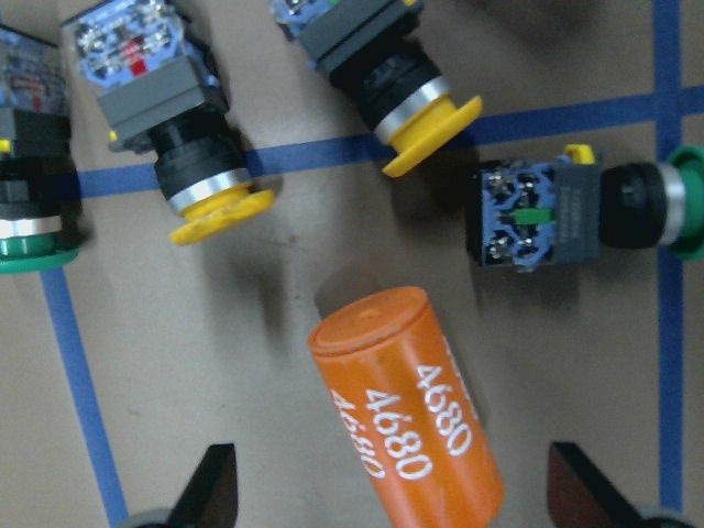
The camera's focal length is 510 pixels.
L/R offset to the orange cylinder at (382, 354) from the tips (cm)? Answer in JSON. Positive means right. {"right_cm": -0.4}
